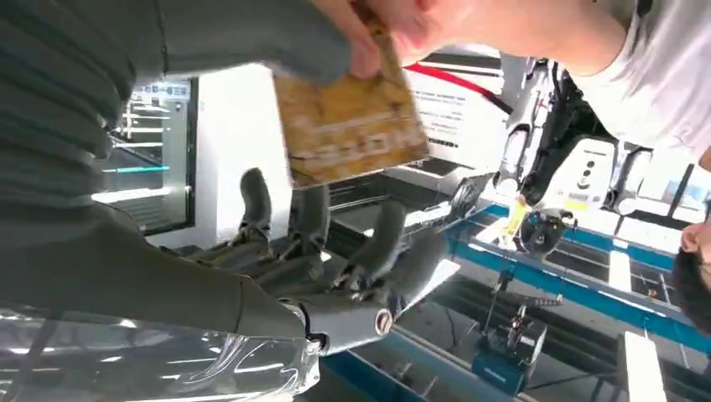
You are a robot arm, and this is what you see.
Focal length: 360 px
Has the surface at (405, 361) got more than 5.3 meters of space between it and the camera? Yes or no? no
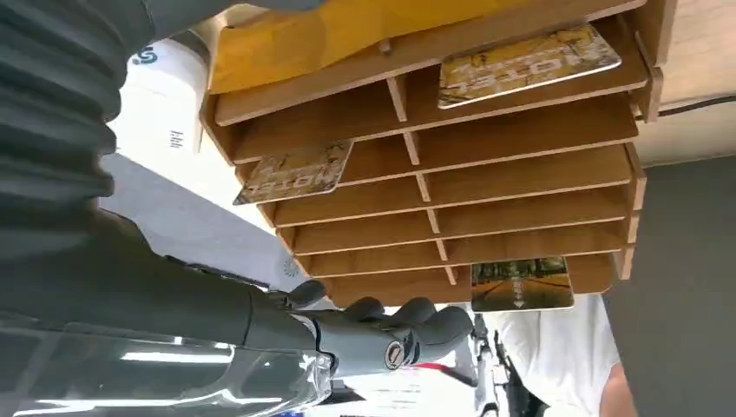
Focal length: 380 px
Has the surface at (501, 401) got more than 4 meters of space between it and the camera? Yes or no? no
